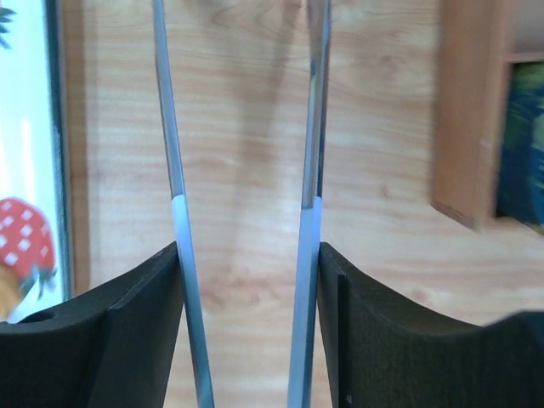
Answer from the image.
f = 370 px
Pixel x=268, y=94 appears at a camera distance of 0.212 meters.
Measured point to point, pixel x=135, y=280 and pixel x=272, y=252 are 0.146 meters apart.
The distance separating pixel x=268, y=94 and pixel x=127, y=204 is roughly 0.107 meters.
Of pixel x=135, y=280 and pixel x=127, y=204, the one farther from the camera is pixel x=127, y=204.
